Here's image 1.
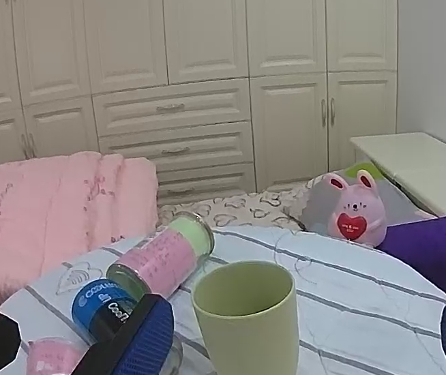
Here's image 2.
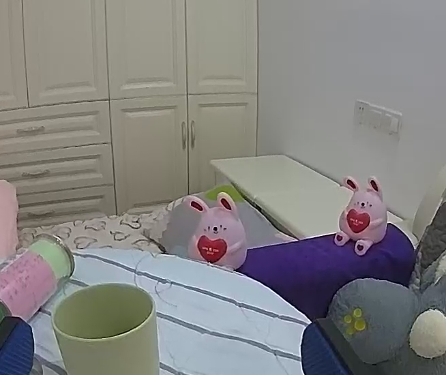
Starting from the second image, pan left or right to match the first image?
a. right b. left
b.
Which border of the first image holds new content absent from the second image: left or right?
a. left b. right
a.
